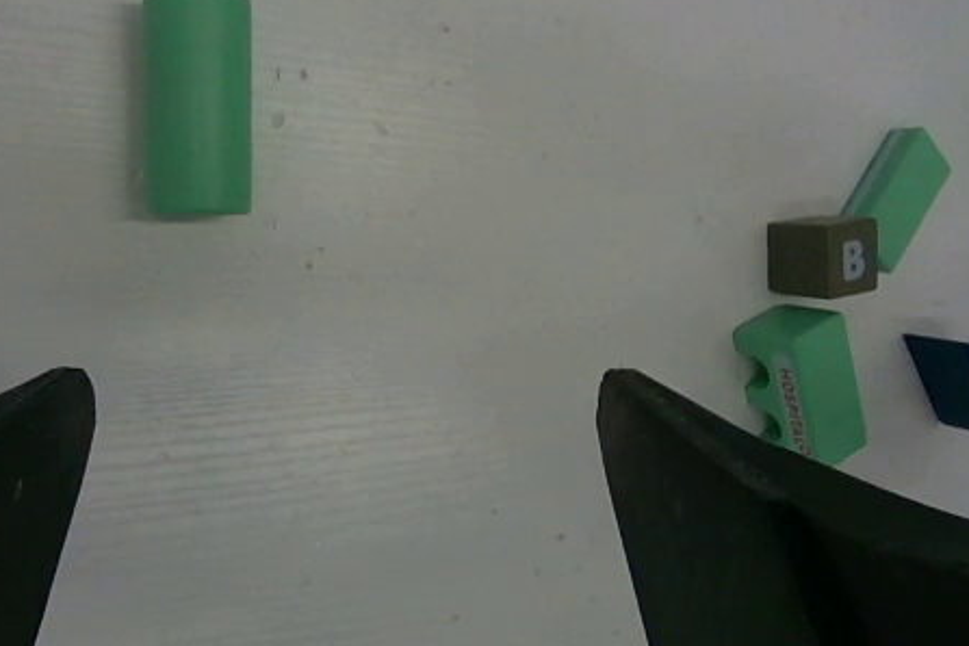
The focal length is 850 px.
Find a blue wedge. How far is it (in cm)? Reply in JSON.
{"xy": [963, 384], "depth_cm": 37.8}
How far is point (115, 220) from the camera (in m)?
0.235
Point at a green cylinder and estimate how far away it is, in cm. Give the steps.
Position in the image: (198, 98)
Endpoints: (141, 100), (250, 100)
Size in pixels = 250 - 141 = 109 px
Actual size: about 2.8 cm
Depth = focal length * actual size / size in pixels = 850 * 2.8 / 109 = 21.8 cm
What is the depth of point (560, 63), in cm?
29.2
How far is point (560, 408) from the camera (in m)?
0.306
